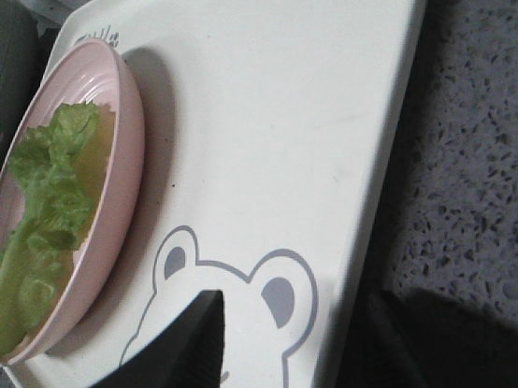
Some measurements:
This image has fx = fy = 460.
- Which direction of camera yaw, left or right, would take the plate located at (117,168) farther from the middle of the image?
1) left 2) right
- 2
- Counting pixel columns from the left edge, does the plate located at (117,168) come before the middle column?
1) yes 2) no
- 1
